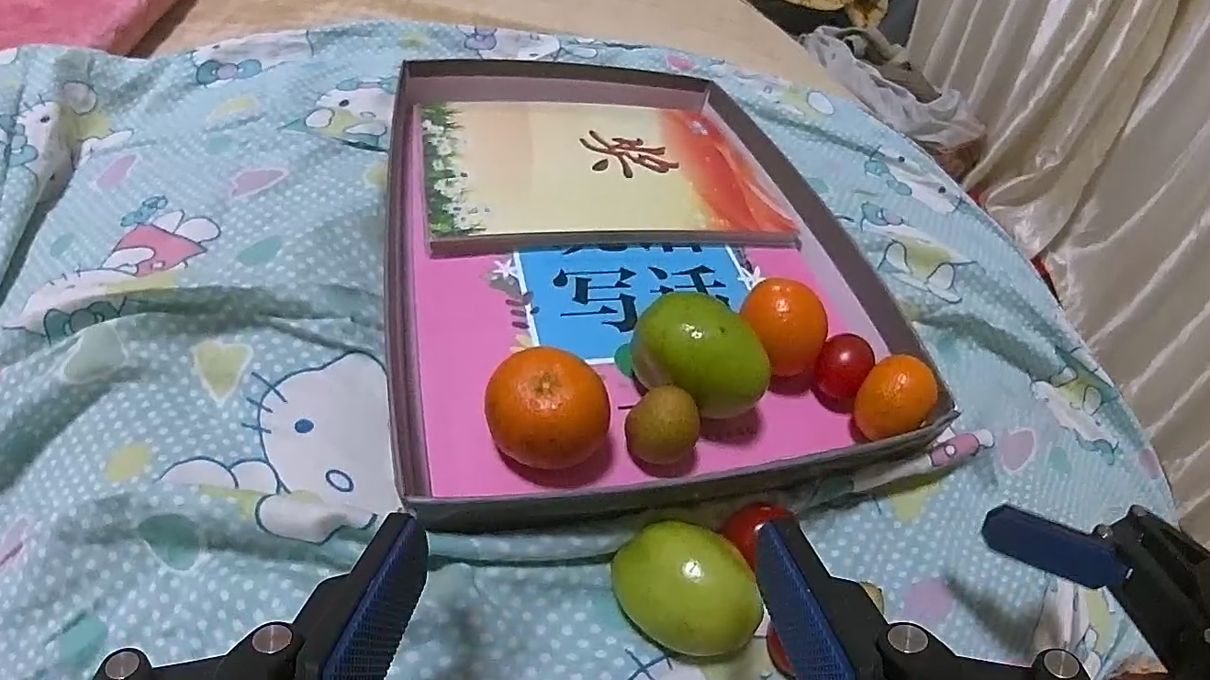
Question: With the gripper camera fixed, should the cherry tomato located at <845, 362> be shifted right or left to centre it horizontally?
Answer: left

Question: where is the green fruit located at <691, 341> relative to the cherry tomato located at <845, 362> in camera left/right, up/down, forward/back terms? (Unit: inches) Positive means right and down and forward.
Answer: [-2.9, -0.2, -1.2]

